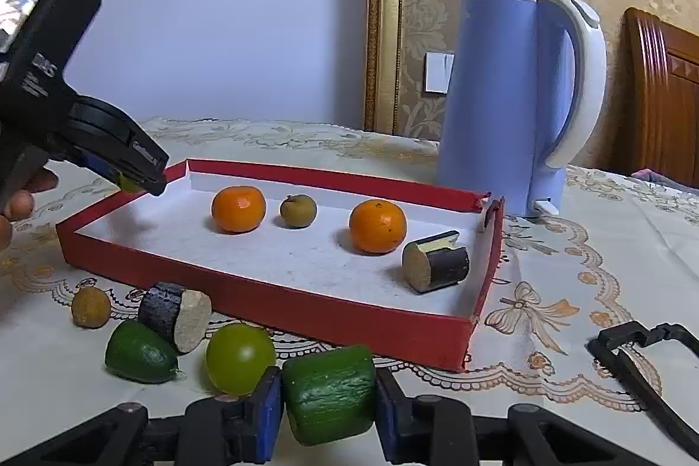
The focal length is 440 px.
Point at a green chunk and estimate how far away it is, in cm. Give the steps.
Position in the image: (329, 394)
Edge pixels: (323, 351), (339, 440)
Size in pixels = √((339 - 323)² + (440 - 351)²) = 90 px
True size ≈ 2.9 cm
Distance from the camera = focal length × true size / size in pixels = 440 × 2.9 / 90 = 14.2 cm
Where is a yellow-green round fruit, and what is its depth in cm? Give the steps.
Position in the image: (240, 358)
Edge pixels: (204, 359), (276, 359)
Size in pixels = 276 - 204 = 72 px
True size ≈ 3.5 cm
Distance from the camera = focal length × true size / size in pixels = 440 × 3.5 / 72 = 21.4 cm
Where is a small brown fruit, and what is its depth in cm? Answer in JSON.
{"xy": [89, 307], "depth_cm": 25.0}
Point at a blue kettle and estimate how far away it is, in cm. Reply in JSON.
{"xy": [521, 101], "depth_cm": 37.8}
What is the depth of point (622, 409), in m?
0.197
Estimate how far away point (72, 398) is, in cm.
20.3
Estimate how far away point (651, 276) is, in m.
0.322
